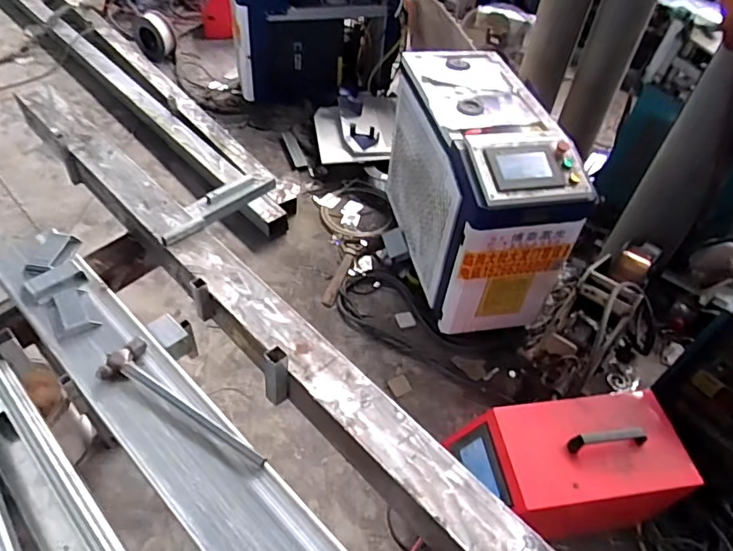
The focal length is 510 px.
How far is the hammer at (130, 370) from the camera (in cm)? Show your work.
Opposite edges: (99, 367), (266, 461)
Real span across the line of sight: about 32.0 cm
Span in pixels = sqrt((266 - 99)^2 + (461 - 367)^2) = 192 px
Distance from the camera = focal length * real span / span in pixels = 510 * 32.0 / 192 = 85.0 cm
